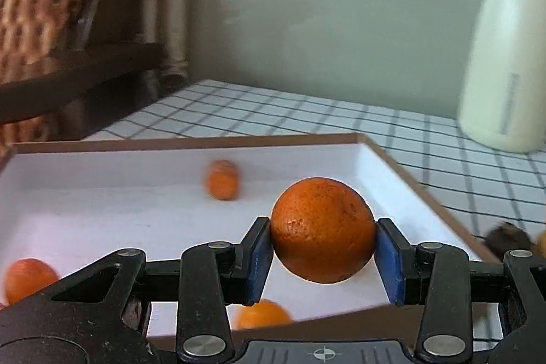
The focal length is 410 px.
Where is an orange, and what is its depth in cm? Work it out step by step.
Location: (321, 229)
Endpoints: (269, 230), (376, 230)
Size in pixels = 376 - 269 = 107 px
Actual size ≈ 3.6 cm
Distance = focal length · actual size / size in pixels = 410 · 3.6 / 107 = 13.8 cm
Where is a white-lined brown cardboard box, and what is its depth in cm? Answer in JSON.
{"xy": [412, 183], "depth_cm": 31.2}
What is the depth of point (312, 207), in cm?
13.2
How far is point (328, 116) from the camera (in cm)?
57.4
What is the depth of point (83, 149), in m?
0.307
